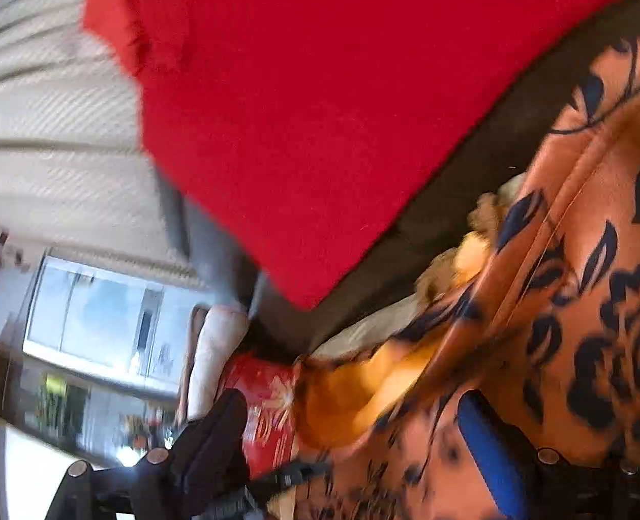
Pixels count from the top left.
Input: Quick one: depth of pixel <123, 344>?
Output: about 1144 millimeters
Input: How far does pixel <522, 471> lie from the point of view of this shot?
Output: about 55 millimeters
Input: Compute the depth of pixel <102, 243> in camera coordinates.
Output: about 817 millimeters
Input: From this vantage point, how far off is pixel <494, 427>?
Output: about 77 millimeters
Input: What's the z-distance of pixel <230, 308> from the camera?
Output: about 634 millimeters
